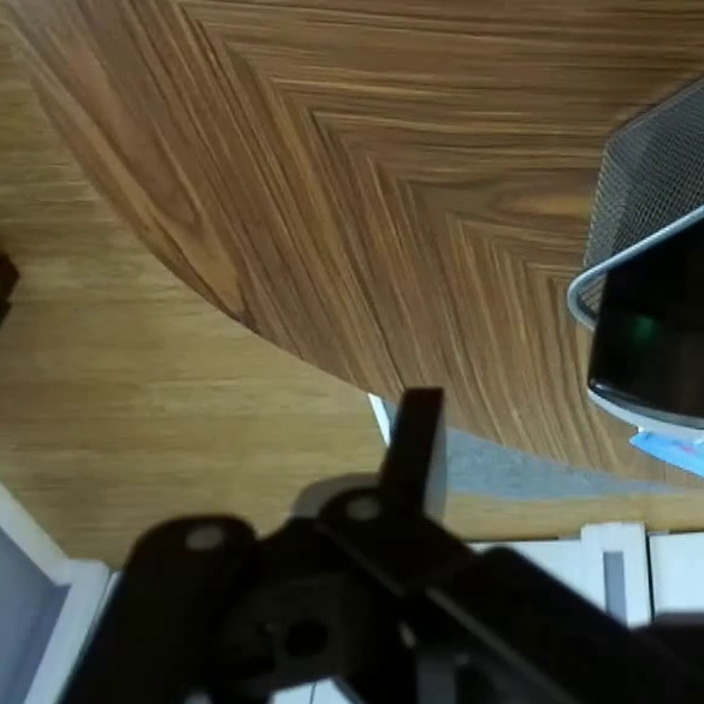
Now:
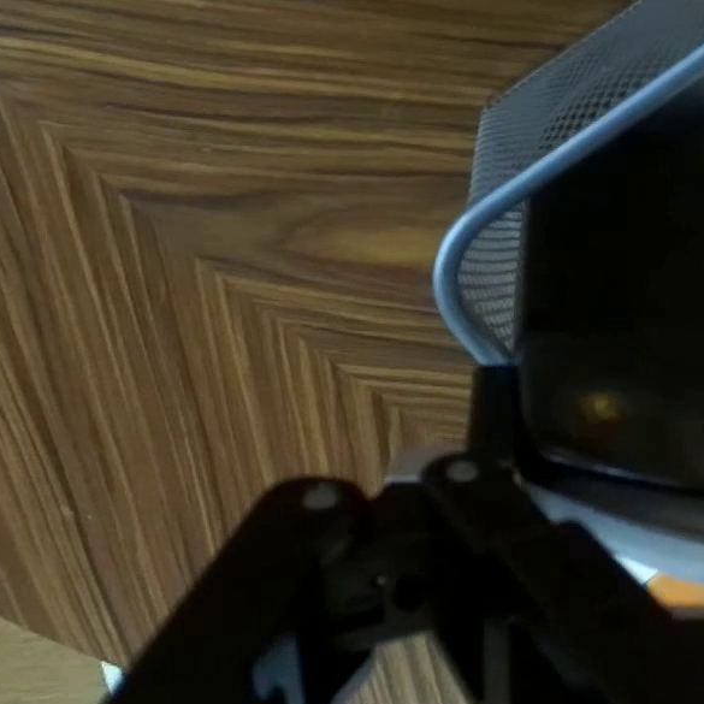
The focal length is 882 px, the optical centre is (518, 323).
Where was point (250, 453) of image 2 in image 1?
[477, 303]
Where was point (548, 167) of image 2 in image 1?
[616, 259]
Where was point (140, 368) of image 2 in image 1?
[417, 263]
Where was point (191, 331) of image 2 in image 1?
[445, 246]
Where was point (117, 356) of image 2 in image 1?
[404, 258]
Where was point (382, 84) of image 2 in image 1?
[548, 128]
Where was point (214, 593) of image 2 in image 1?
on the gripper
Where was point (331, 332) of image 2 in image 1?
[522, 247]
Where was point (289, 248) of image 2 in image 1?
[498, 207]
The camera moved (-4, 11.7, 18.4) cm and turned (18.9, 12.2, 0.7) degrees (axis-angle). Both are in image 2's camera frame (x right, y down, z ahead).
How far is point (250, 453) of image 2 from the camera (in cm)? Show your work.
Match in image 1: (477, 303)
Lens distortion: small
Corrected for the turn = (477, 303) rotated by (-18.9, -12.2, -0.7) degrees = (277, 610)
Disparity in y = 610 - 453 = 157 px
Pixels from centre = 610 - 323 = 287 px
Depth = (focal length * move down - pixels from centre * move ahead) / disparity = (882 * 11.7 - 287 * 18.4) / 157 = (10319.4 - 5280.8) / 157 = 5038.6 / 157 = 32.1 cm
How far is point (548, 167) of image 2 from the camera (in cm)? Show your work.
Match in image 1: (616, 259)
Lens distortion: small
Corrected for the turn = (616, 259) rotated by (-18.9, -12.2, -0.7) degrees = (427, 556)
Disparity in y = 556 - 167 = 389 px
Pixels from centre = 556 - 323 = 233 px
Depth = (focal length * move down - pixels from centre * move ahead) / disparity = (882 * 11.7 - 233 * 18.4) / 389 = (10319.4 - 4287.2) / 389 = 6032.2 / 389 = 15.5 cm
